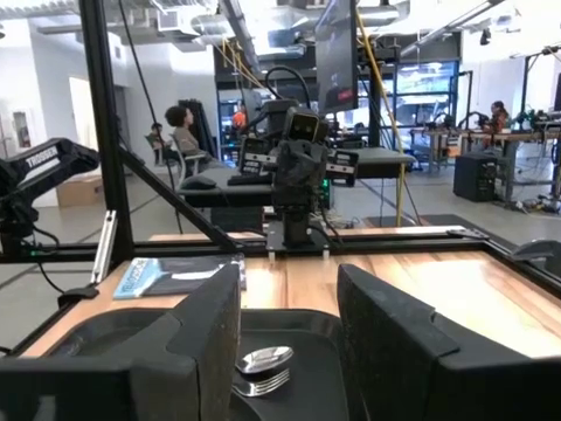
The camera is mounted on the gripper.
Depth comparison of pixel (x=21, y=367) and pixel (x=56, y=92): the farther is pixel (x=56, y=92).
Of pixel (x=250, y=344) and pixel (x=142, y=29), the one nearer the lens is pixel (x=250, y=344).
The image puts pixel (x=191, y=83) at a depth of 5.59m.
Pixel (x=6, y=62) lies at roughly 4.73m from the camera.
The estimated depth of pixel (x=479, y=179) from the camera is 5.07m.
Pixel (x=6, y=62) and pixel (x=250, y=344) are 5.93m apart.
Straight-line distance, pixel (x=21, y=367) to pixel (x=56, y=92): 6.27m.
